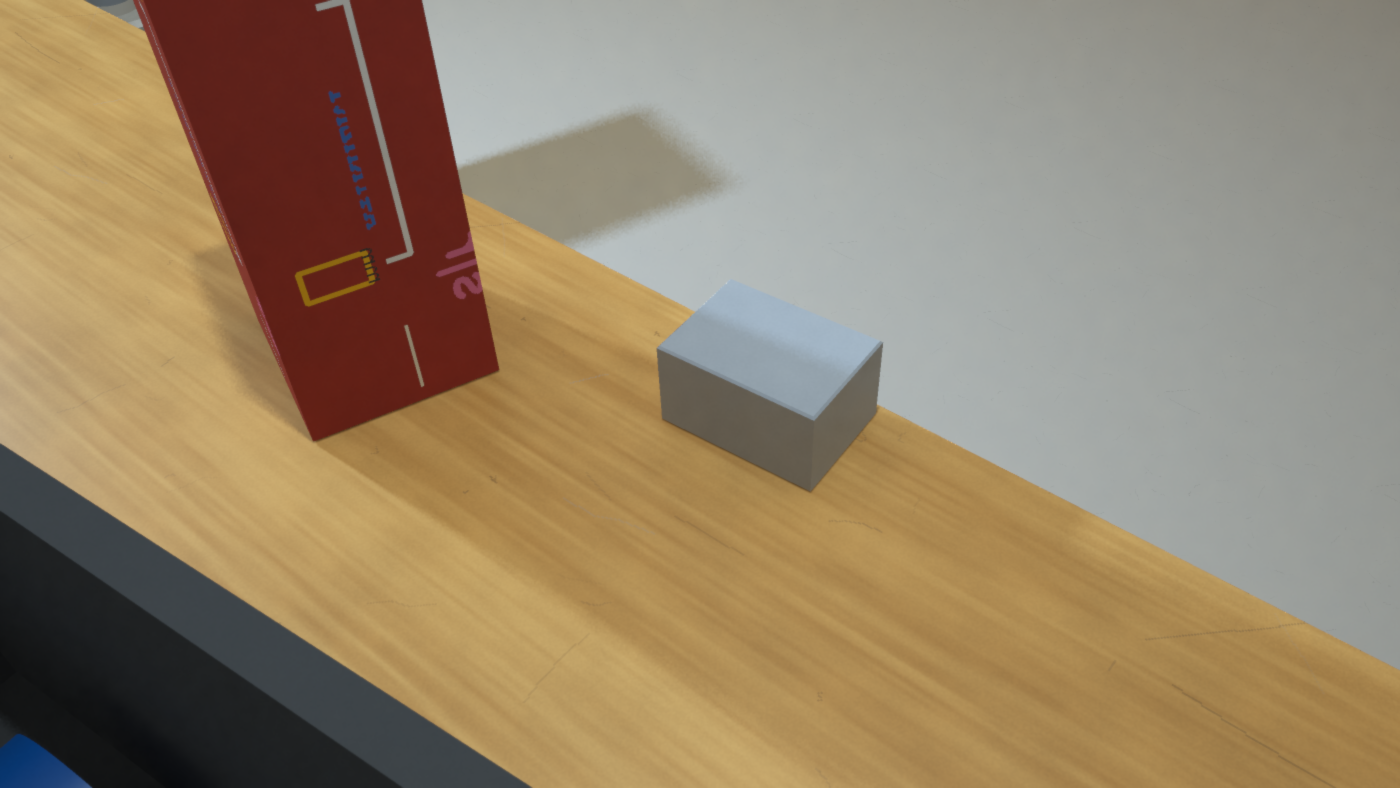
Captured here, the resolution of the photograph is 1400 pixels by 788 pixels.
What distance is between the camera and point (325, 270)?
1.082ft

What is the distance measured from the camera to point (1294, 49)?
2303 millimetres

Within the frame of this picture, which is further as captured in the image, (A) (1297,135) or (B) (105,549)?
(A) (1297,135)

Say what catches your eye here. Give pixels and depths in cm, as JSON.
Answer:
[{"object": "block", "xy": [769, 382], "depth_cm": 33.3}]

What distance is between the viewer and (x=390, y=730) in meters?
0.159

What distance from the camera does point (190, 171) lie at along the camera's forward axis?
479 mm

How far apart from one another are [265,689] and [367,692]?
0.015 metres

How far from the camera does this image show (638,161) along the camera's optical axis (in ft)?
6.871

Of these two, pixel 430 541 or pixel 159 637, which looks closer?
pixel 159 637

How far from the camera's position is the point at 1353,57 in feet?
7.459

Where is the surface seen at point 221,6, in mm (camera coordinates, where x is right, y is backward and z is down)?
(-112, -273, -91)

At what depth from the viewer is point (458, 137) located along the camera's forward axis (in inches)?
85.51

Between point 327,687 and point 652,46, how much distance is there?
2359mm

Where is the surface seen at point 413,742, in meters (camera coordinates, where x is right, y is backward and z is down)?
(-0.039, -0.157, 0.047)

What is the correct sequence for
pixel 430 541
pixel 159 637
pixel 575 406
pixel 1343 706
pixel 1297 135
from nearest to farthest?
1. pixel 159 637
2. pixel 1343 706
3. pixel 430 541
4. pixel 575 406
5. pixel 1297 135

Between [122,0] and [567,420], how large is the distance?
4.699 ft

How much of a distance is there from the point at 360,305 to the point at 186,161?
0.195m

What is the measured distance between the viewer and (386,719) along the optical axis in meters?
0.160
